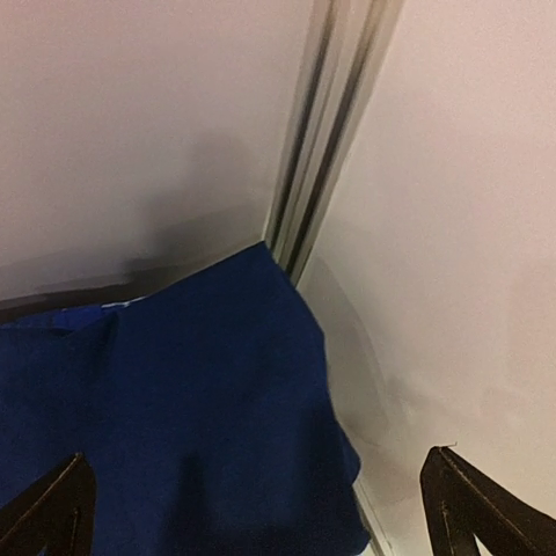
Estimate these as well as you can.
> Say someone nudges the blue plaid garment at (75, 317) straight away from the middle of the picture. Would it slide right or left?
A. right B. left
B
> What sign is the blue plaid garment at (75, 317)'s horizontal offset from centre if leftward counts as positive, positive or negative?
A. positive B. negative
A
